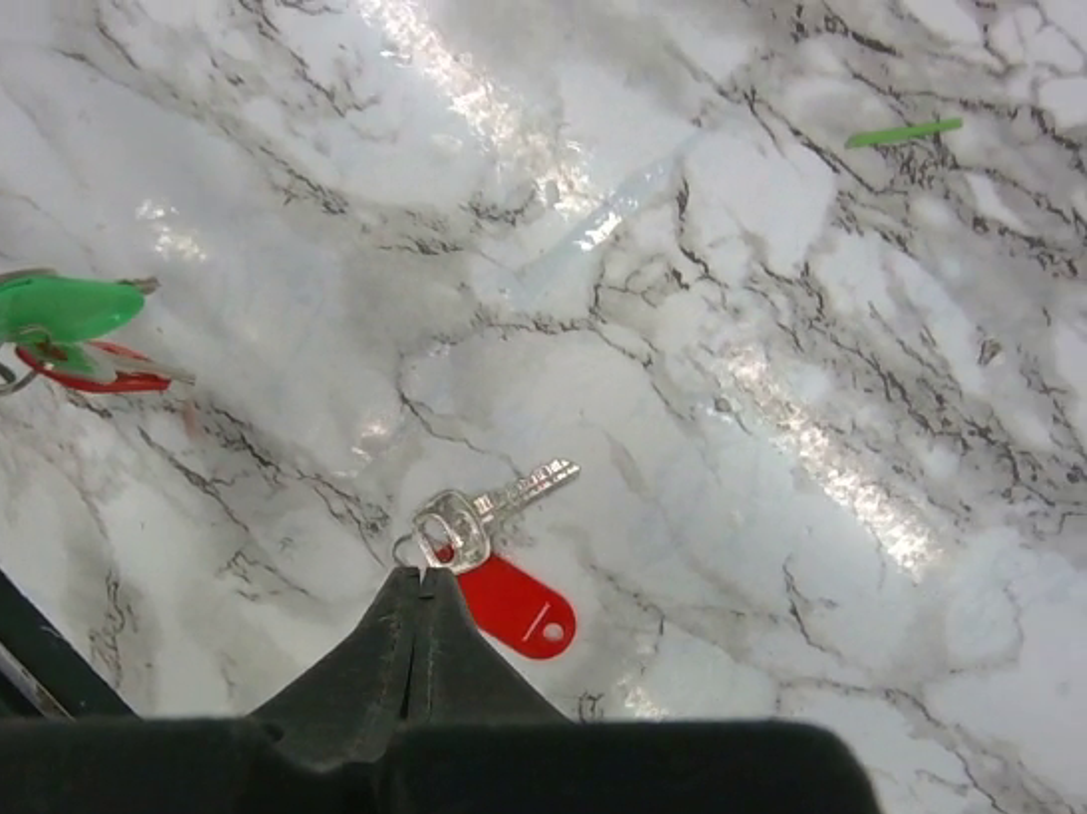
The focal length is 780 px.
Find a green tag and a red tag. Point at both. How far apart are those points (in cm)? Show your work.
Green tag: pixel (36, 307), depth ≈ 16.3 cm
Red tag: pixel (514, 606), depth ≈ 24.1 cm
Difference in the image plane ≈ 13.0 cm
Depth difference = 24.1 − 16.3 = 7.8 cm
Straight-line distance = √(difference in the image plane² + depth difference²) = √(13.0² + 7.8²) = 15.2 cm
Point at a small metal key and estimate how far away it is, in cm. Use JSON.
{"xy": [456, 522], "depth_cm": 24.0}
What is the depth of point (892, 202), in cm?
20.5
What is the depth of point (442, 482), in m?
0.239
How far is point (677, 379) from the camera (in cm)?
22.2
